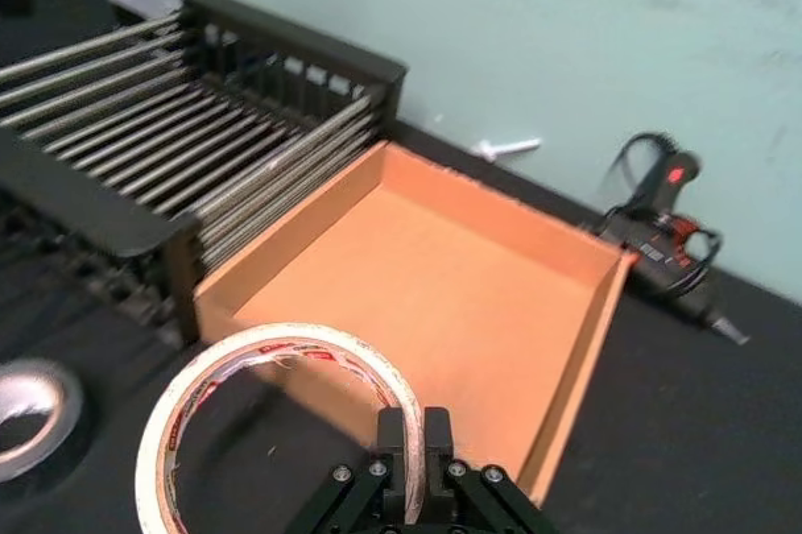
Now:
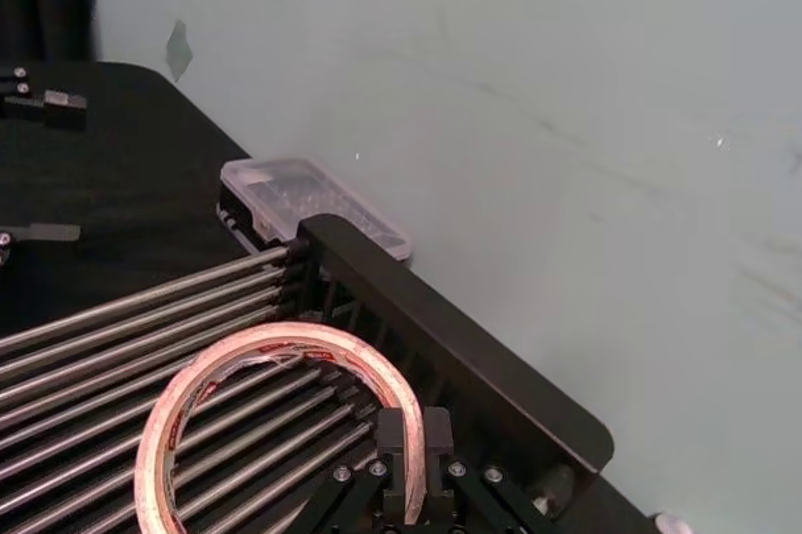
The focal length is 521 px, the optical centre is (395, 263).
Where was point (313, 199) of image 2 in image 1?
hidden
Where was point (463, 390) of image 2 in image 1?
[315, 67]
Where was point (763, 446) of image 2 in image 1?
[508, 66]
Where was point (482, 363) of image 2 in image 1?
[322, 45]
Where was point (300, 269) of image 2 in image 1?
[193, 34]
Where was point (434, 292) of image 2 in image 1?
[286, 18]
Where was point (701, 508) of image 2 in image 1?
[490, 128]
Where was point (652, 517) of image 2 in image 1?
[468, 149]
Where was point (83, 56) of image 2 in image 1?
out of view
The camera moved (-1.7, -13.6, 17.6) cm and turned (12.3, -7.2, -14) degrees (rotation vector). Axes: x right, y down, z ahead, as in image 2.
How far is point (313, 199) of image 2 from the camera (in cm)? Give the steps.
Same point in image 1: hidden, so can't triangulate
Depth by eye ≈ 43.3 cm
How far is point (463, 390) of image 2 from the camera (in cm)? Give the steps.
Same point in image 1: (315, 67)
Lens distortion: small
Without the rotation = (315, 67) rotated by (-12.3, 7.2, 14) degrees = (417, 182)
Parallax in y = 182 - 390 = -208 px
Pixels from centre = 182 - 263 = -81 px
Depth = (focal length × move down - pixels from centre × move ahead) / parallax = (521 × (-13.6) - (-81) × 17.6) / (-208) = (-7085.6 - (-1425.6)) / (-208) = -5660 / (-208) = 27.2 cm
